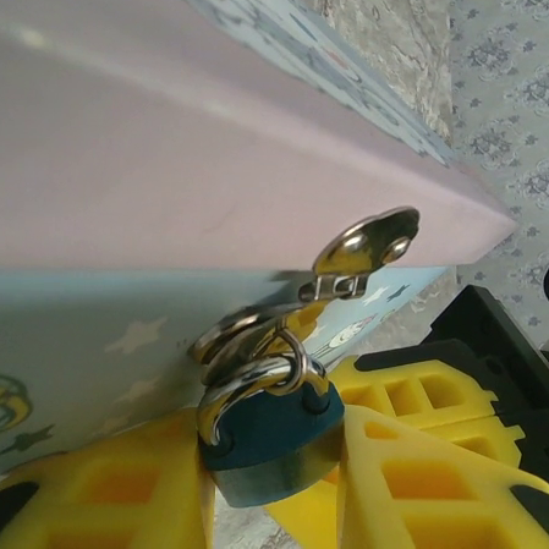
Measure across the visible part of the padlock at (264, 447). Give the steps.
True size ≈ 2.3 cm
Endpoints: (210, 472), (343, 413)
Size in pixels = √((343 - 210)² + (472 - 413)²) = 145 px
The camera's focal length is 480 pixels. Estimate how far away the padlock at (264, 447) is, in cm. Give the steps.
Depth = focal length · true size / size in pixels = 480 · 2.3 / 145 = 7.6 cm
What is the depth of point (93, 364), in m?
0.060
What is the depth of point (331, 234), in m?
0.064
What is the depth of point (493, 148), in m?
0.629
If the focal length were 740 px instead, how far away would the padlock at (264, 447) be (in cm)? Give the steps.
Depth = focal length · true size / size in pixels = 740 · 2.3 / 145 = 11.7 cm
